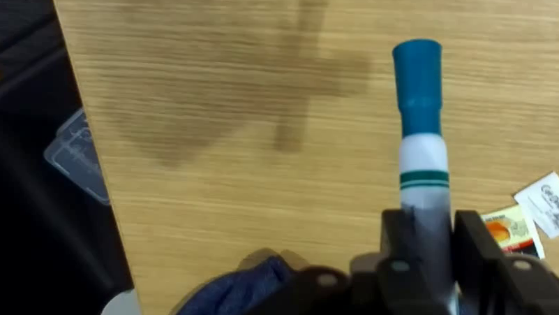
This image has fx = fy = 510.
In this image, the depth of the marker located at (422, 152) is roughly one hundred seventy-three millimetres.
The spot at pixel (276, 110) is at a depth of four hundred twenty-one millimetres.
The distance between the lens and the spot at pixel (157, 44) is four hundred fifteen millimetres.
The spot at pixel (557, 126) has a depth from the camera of three hundred seventy-three millimetres.
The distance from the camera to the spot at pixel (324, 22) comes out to three hundred seventy-seven millimetres.
